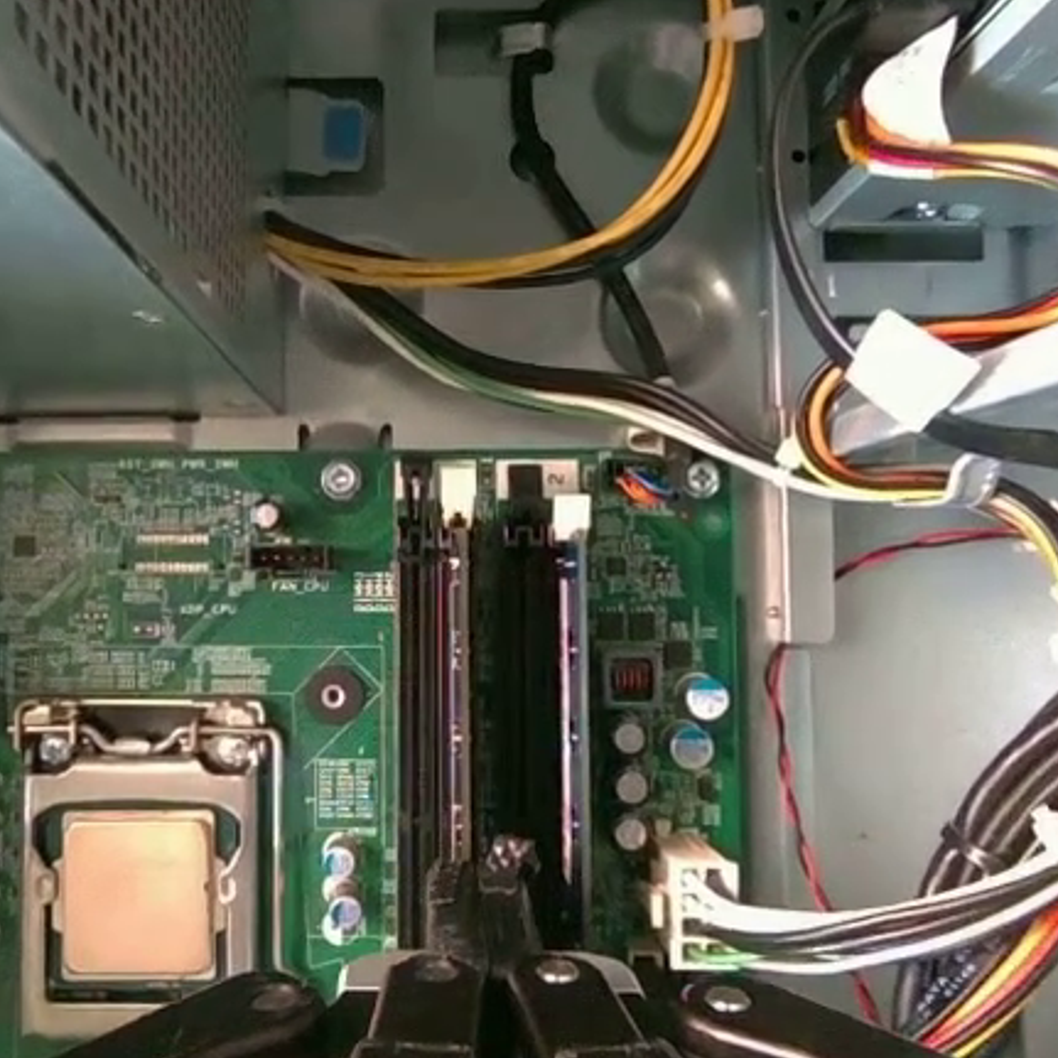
To sit at the horizontal centre of the frame, the square metal processor socket at (x=136, y=870) should move right.
For it to be horizontally centred in the picture, the CPU socket at (x=153, y=796) would have to travel to the right.
Relative to the green motherboard at (x=15, y=745), the square metal processor socket at (x=136, y=870) is, in the camera's directions, 2.5 cm to the right, 2.3 cm down and 0.3 cm back.
